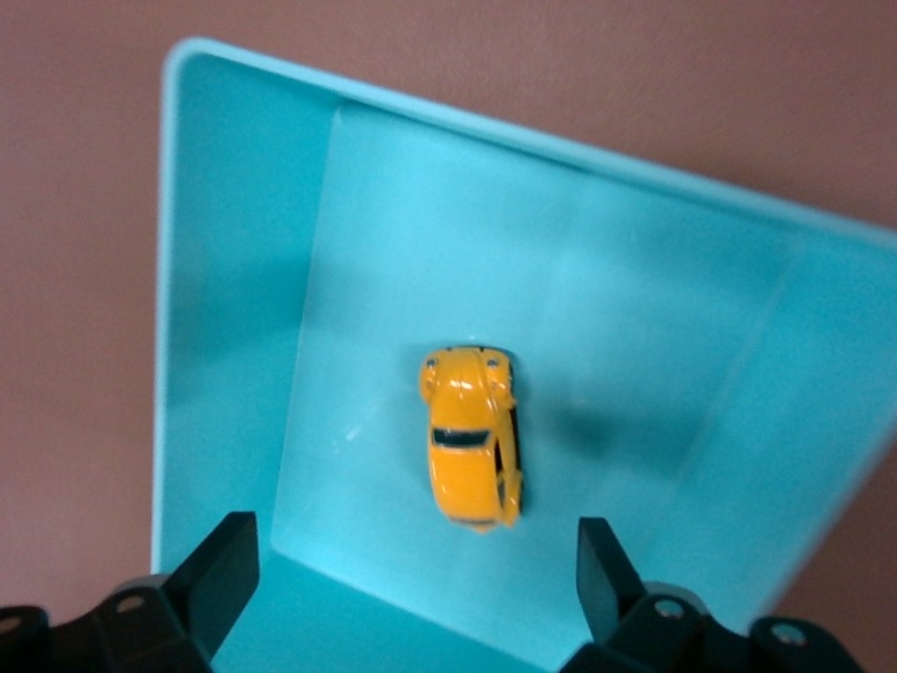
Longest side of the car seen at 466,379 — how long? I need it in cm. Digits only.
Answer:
9.9
